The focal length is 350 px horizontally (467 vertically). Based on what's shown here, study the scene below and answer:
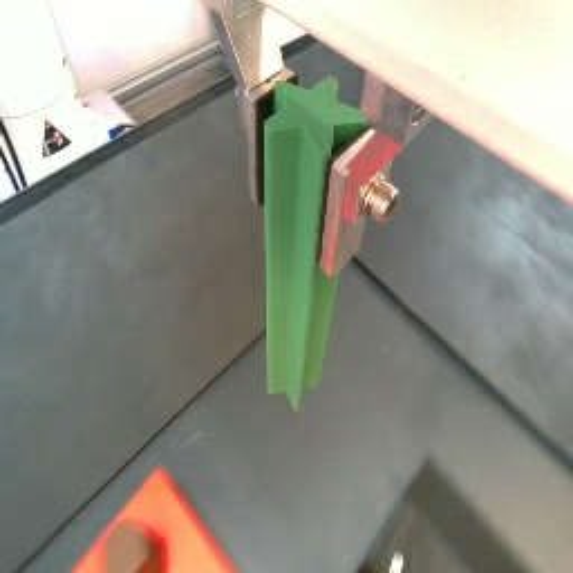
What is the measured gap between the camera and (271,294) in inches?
6.68

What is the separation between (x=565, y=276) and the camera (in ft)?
1.189

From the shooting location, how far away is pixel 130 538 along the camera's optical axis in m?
0.245

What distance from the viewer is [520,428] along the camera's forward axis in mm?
382

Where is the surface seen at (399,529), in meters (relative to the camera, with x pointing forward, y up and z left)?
(0.330, -0.171, -0.114)

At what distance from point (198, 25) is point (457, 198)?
758mm

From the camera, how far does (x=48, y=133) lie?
0.436 m

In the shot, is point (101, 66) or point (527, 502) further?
point (101, 66)

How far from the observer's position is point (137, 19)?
2.573 feet

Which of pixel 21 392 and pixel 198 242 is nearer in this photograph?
pixel 21 392

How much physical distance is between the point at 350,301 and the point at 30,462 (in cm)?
37.0

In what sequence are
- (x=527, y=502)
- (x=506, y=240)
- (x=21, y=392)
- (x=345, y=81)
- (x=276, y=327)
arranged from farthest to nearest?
(x=345, y=81) → (x=506, y=240) → (x=527, y=502) → (x=21, y=392) → (x=276, y=327)

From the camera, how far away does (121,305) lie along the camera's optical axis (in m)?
0.355

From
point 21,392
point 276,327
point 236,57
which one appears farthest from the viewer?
point 21,392

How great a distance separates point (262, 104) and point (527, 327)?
381 millimetres

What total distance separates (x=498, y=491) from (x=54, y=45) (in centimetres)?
62.5

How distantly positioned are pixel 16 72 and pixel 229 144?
0.803 feet

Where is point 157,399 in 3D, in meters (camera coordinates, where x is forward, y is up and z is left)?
(0.374, -0.089, 0.130)

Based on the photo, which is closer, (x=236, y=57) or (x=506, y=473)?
(x=236, y=57)

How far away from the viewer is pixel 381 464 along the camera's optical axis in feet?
1.198

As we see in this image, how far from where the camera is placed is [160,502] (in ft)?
0.994

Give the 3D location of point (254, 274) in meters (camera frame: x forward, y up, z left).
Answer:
(0.427, 0.014, 0.031)

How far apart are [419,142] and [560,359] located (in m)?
0.242
